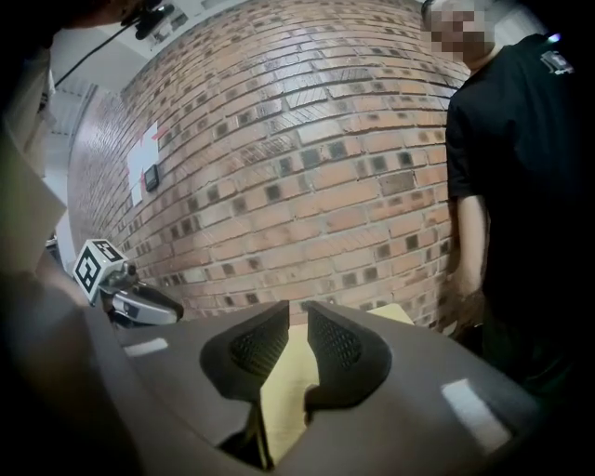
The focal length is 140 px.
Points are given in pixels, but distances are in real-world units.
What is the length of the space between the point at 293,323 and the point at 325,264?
25.6 cm

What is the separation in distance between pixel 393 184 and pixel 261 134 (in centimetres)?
38.8

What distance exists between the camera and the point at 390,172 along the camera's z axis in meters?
0.324

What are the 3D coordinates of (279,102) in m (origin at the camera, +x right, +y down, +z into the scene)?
(-0.052, -0.371, 0.314)

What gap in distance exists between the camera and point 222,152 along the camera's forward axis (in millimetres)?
358

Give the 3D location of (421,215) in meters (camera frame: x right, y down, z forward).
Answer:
(0.363, -0.052, 0.333)

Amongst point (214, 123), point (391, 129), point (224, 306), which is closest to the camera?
point (391, 129)

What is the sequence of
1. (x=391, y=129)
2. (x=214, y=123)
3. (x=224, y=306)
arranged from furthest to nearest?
(x=224, y=306)
(x=214, y=123)
(x=391, y=129)

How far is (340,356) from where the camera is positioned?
6.6 cm

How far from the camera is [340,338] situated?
0.068 metres

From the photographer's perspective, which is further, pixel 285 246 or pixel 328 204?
pixel 285 246

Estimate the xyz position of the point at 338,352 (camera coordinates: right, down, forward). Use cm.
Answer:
(2.5, 7.3, 6.8)

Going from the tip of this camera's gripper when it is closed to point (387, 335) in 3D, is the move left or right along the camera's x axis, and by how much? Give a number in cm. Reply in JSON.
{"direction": "right", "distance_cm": 5.0}

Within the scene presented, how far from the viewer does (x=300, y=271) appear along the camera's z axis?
403mm

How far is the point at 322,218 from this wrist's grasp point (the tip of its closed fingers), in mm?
287

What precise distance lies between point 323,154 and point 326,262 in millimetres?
293

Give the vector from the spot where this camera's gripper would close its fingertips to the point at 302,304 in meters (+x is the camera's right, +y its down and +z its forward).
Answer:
(0.023, 0.178, 0.318)

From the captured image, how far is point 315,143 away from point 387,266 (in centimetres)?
40.2

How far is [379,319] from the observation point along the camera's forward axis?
68 millimetres

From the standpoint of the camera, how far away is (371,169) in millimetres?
328

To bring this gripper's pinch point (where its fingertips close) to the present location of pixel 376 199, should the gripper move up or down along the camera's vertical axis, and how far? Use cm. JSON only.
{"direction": "up", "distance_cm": 14.3}

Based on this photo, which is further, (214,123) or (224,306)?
(224,306)

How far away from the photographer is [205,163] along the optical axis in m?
0.369

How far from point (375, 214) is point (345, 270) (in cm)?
17.7

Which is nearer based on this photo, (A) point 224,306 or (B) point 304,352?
(B) point 304,352

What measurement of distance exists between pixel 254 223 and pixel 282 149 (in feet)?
0.717

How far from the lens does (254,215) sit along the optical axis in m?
0.385
